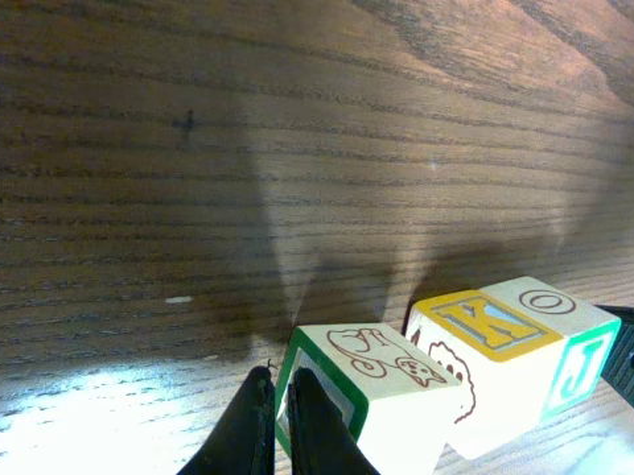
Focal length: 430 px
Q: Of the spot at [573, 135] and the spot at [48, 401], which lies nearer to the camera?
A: The spot at [48, 401]
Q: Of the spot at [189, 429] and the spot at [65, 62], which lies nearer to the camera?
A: The spot at [65, 62]
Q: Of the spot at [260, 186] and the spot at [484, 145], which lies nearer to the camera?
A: The spot at [260, 186]
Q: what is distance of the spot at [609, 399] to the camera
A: 25.9 cm
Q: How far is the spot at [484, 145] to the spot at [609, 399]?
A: 21.8 cm
